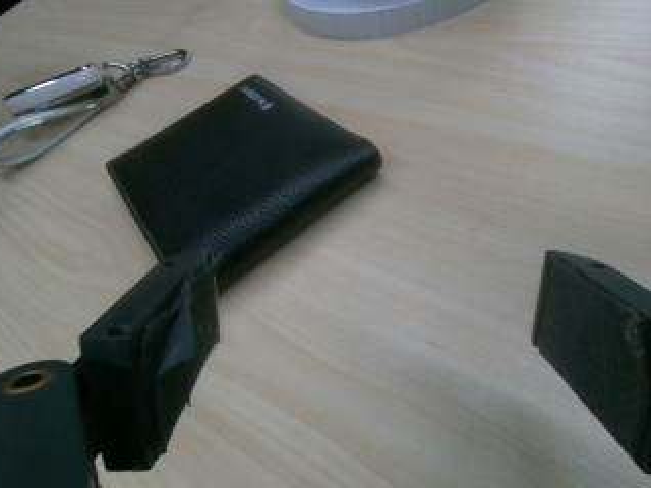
depth reading for the black wallet at pixel [239, 169] = 20 centimetres
the spot at [584, 371] → the black wallet at pixel [239, 169] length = 16 centimetres
the spot at [377, 269] distance to camera = 17 centimetres
the spot at [584, 371] distance to camera = 8 centimetres
the spot at [621, 157] distance to camera = 17 centimetres
the spot at [151, 159] compared to the spot at [613, 133], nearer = the spot at [613, 133]
